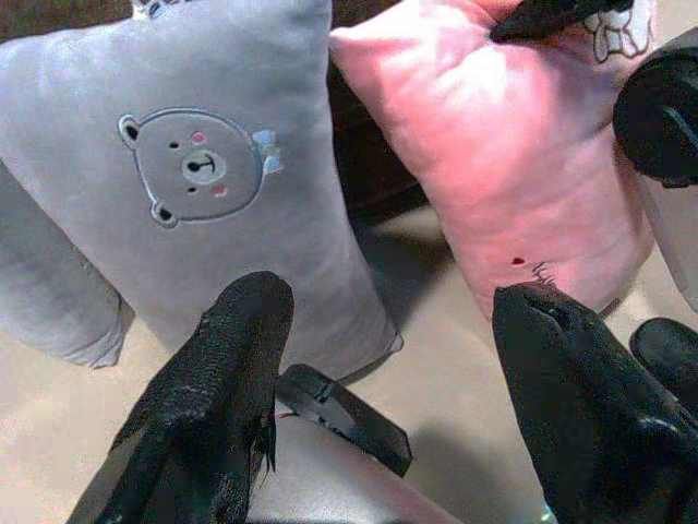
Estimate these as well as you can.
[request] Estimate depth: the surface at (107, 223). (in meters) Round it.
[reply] Close to 0.30 meters.
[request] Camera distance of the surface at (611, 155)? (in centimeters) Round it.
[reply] The camera is 36 centimeters from the surface at (611, 155).
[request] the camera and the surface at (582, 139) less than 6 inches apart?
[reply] no
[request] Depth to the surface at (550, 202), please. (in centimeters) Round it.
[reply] 37 centimeters, roughly.
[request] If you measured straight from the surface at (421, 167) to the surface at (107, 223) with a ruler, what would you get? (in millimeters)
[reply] 239 millimeters or so.
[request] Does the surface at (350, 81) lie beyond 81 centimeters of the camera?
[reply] no
